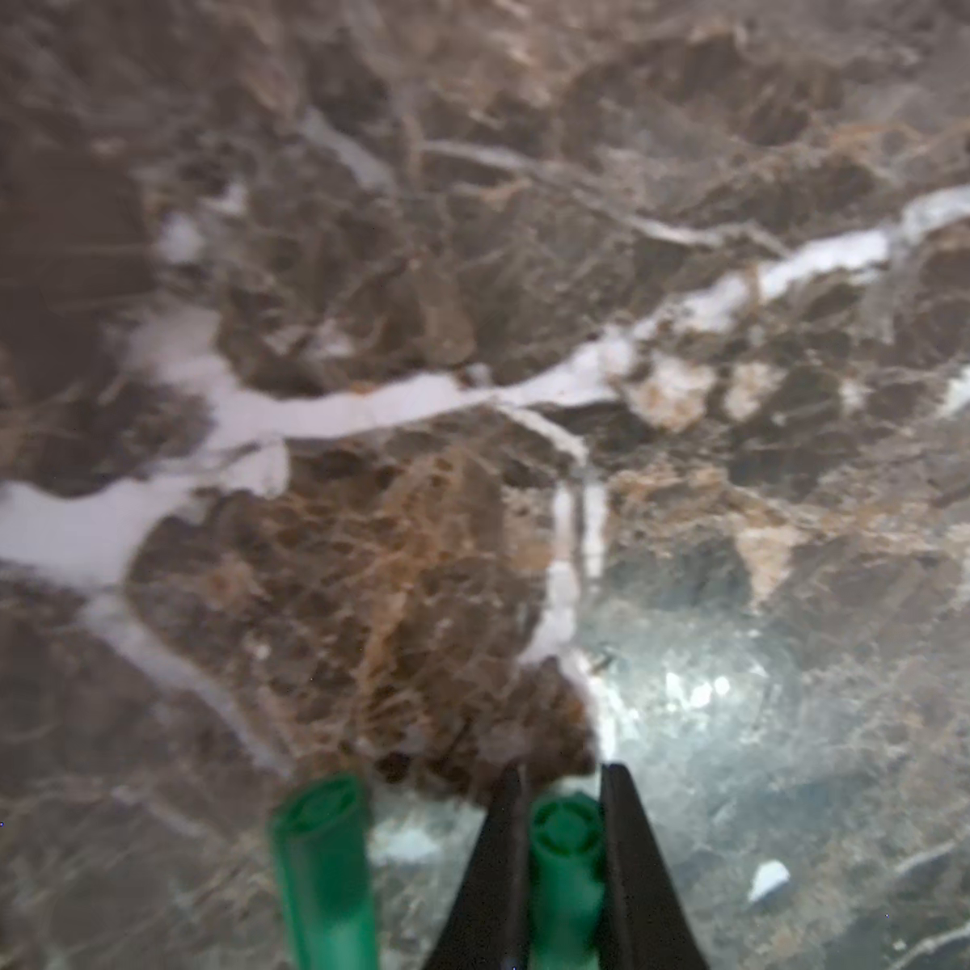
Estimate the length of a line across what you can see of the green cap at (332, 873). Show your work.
True span ≈ 1.4 cm
Opposite edges: (277, 878), (368, 870)
Apparent span = √((368 − 277)² + (878 − 870)²) = 91 px
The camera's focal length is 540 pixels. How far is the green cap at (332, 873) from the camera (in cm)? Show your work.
Distance = focal length × true span / apparent span = 540 × 1.4 / 91 = 8.3 cm
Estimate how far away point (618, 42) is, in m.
0.071
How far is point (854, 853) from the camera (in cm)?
12.8
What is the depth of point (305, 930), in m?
0.085
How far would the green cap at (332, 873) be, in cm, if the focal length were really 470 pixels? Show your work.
Distance = focal length × true span / apparent span = 470 × 1.4 / 91 = 7.2 cm
